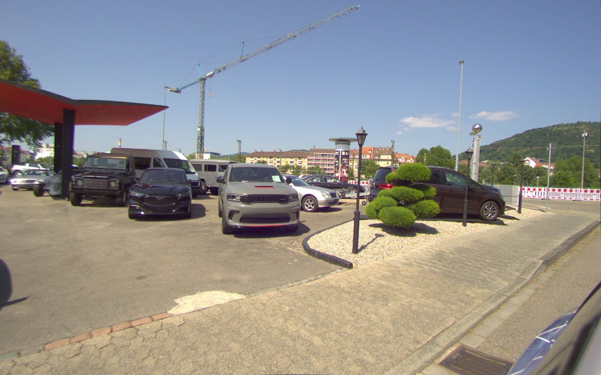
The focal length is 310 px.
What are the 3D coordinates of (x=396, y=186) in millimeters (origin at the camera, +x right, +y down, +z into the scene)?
(2414, 47, 7515)

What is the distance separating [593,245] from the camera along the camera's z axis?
746 centimetres

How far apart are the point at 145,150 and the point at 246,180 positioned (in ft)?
36.1

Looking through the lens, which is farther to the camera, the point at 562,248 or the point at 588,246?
the point at 588,246

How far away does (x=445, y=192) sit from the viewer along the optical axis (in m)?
9.73

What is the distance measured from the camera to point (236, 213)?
709 centimetres

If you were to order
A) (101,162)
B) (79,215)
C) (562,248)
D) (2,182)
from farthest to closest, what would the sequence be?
(2,182) > (101,162) > (79,215) > (562,248)

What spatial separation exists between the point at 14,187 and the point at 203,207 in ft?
45.2

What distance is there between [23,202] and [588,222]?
20554 mm

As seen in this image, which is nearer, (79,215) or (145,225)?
(145,225)

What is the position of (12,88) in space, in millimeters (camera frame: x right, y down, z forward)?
(-10068, -3257, 11025)

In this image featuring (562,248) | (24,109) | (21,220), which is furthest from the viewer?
(24,109)

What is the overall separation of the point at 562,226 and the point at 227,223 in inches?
413

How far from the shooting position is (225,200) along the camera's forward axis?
7246 millimetres

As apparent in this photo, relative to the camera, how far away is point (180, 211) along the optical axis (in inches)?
382

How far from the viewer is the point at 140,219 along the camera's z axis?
970cm

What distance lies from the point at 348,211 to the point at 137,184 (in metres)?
7.78

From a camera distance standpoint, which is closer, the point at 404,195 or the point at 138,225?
the point at 404,195

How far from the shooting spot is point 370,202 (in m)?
8.00

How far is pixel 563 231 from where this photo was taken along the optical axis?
8809 mm

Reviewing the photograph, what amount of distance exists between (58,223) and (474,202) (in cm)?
1216

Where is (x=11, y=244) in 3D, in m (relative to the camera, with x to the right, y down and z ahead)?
(-5.45, 1.11, 5.94)

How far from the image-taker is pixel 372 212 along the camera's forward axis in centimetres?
772
